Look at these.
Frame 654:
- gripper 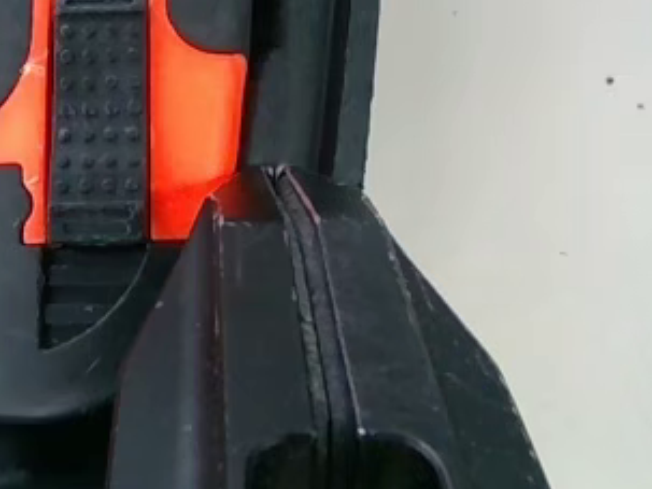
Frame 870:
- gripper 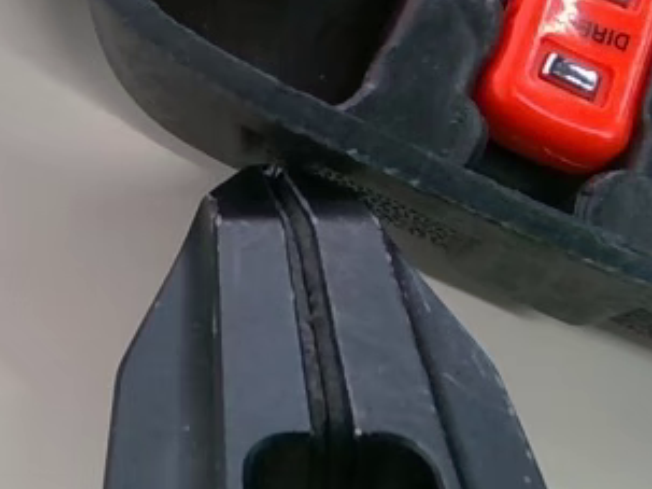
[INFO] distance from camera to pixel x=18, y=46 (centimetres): 11
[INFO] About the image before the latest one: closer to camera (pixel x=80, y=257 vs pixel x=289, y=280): pixel x=289, y=280
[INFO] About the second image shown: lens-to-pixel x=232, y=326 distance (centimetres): 6
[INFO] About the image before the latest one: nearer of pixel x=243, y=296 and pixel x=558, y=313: pixel x=243, y=296
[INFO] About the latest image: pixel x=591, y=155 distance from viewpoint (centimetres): 11
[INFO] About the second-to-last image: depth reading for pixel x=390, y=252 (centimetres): 8
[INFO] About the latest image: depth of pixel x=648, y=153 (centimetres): 10
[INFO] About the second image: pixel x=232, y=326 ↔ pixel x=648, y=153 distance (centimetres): 6
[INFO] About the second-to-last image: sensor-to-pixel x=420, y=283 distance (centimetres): 8
